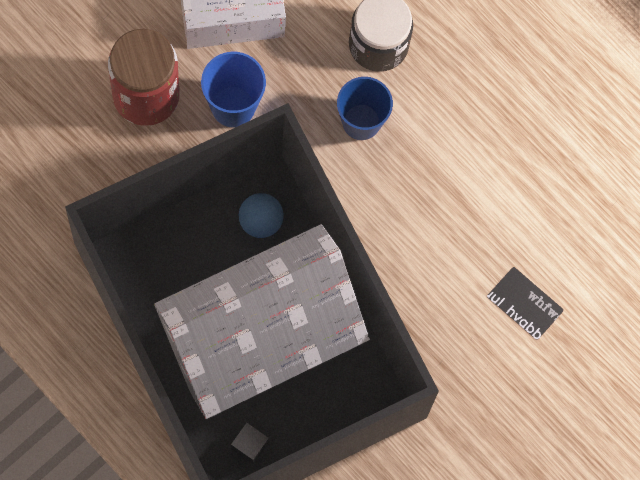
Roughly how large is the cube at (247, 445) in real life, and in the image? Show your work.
Actual span ≈ 3.6 cm
Edge pixels: (241, 455), (258, 431)
Span in the image = sqrt((258 - 241)^2 + (455 - 431)^2) = 29 px
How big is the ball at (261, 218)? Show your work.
Actual span ≈ 5.5 cm
Edge pixels: (261, 193), (261, 237)
Span in the image = 237 - 193 = 44 px
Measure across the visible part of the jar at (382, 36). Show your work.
Actual span ≈ 8.0 cm
Edge pixels: (349, 36), (411, 36)
Span in the image = 411 - 349 = 62 px
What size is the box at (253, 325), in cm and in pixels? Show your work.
Actual span ≈ 22.3 cm
Edge pixels: (178, 362), (349, 280)
Span in the image = sqrt((349 - 178)^2 + (362 - 280)^2) = 190 px
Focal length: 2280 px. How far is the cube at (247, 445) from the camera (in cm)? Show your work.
Distance from the camera = focal length * actual span / span in the image = 2280 * 3.6 / 29 = 283.0 cm
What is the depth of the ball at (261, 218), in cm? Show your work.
Distance from the camera = focal length * actual span / span in the image = 2280 * 5.5 / 44 = 285.0 cm
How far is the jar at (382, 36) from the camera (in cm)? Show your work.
Distance from the camera = focal length * actual span / span in the image = 2280 * 8.0 / 62 = 294.2 cm
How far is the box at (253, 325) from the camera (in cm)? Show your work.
Distance from the camera = focal length * actual span / span in the image = 2280 * 22.3 / 190 = 267.6 cm
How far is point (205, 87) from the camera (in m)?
2.88
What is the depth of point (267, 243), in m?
2.91
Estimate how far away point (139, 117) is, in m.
2.91
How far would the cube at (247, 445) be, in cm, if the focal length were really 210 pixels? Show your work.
Distance from the camera = focal length * actual span / span in the image = 210 * 3.6 / 29 = 26.1 cm
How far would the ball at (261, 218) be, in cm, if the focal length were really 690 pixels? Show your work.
Distance from the camera = focal length * actual span / span in the image = 690 * 5.5 / 44 = 86.2 cm
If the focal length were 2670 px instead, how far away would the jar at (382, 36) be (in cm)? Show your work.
Distance from the camera = focal length * actual span / span in the image = 2670 * 8.0 / 62 = 344.5 cm
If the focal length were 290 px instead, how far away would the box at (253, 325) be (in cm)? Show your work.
Distance from the camera = focal length * actual span / span in the image = 290 * 22.3 / 190 = 34.0 cm
